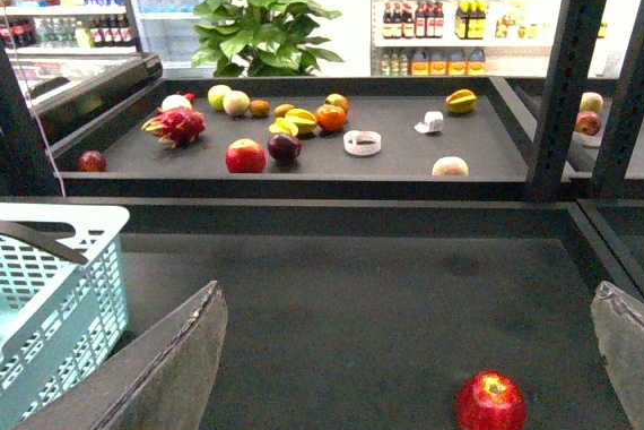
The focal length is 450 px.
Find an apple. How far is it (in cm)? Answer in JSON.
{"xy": [492, 407], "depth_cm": 48.6}
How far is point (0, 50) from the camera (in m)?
0.779
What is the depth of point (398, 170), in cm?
109.2
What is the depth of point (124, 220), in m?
0.578
